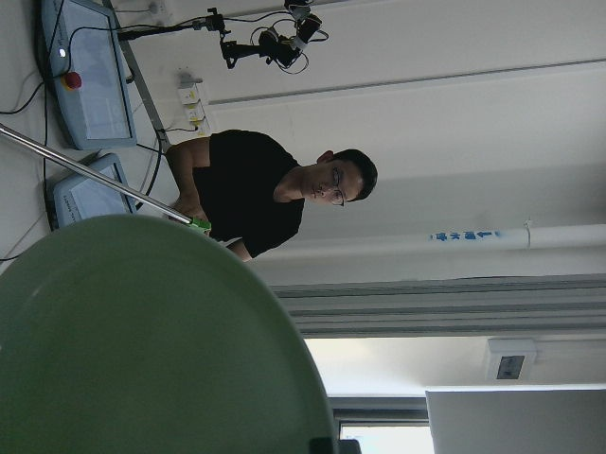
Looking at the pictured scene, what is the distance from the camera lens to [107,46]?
933 millimetres

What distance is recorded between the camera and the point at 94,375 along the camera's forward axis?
193 mm

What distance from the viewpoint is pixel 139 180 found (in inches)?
42.64

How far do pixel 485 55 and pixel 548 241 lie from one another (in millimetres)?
1072

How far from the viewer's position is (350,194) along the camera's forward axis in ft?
4.982

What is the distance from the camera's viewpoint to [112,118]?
3.073 feet

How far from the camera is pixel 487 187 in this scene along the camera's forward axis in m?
2.583

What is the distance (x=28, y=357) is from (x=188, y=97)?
94.08 inches

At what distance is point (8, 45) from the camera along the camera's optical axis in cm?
71.5

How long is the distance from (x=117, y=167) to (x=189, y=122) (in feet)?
5.451

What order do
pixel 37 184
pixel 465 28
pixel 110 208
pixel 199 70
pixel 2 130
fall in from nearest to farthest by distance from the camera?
pixel 2 130, pixel 37 184, pixel 110 208, pixel 465 28, pixel 199 70

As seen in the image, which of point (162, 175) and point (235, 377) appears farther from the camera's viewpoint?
point (162, 175)

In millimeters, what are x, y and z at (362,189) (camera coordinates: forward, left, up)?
(1521, -205, 136)

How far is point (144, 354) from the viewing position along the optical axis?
19.2 cm

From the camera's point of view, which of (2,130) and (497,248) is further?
(497,248)

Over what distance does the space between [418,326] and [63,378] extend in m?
0.356

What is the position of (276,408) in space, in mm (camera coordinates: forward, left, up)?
(172, 11, -70)

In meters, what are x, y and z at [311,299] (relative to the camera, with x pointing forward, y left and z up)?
(0.464, -0.009, -0.075)

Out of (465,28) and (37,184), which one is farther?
(465,28)

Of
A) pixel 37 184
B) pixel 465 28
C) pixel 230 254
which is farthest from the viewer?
pixel 465 28

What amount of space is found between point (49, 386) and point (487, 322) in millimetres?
396

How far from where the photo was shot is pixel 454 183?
2588 millimetres

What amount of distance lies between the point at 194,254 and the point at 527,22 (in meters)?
2.353
